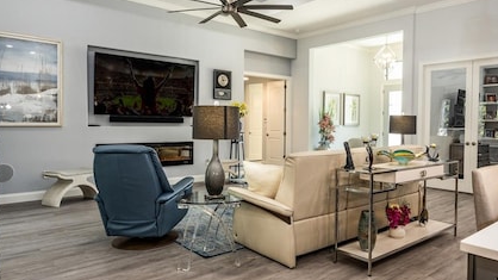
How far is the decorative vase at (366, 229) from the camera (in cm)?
295.5
